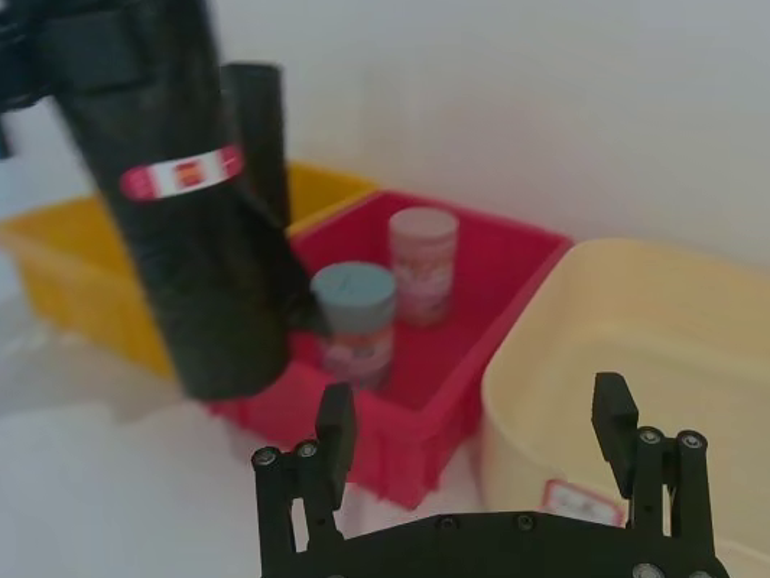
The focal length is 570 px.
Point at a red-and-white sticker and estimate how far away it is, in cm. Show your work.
Location: (178, 177)
Edge pixels: (121, 189), (244, 161)
Span in the image = √((244 - 121)² + (189 - 161)²) = 126 px
Physical span ≈ 3.6 cm
Distance from the camera = focal length · physical span / span in the image = 570 · 3.6 / 126 = 16.3 cm
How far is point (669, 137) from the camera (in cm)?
42.7
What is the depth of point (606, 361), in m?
0.412
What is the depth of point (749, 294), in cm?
39.9
